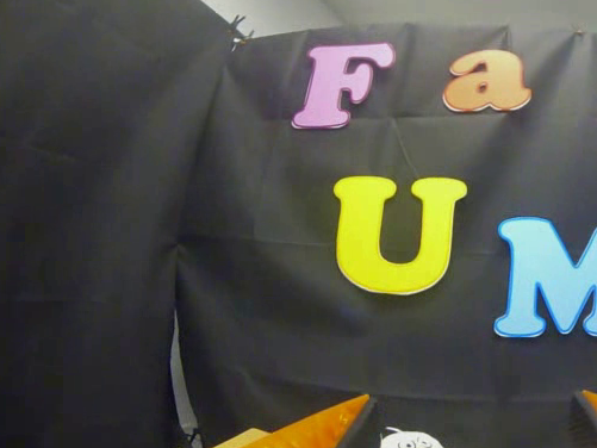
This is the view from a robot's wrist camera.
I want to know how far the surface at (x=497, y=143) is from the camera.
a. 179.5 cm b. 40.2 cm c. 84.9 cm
c.
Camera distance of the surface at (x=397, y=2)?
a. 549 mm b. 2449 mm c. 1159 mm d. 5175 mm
b.
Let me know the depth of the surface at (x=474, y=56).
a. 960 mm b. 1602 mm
a.
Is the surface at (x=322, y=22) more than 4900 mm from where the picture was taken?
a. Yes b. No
b.
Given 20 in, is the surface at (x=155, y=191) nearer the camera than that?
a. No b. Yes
a.
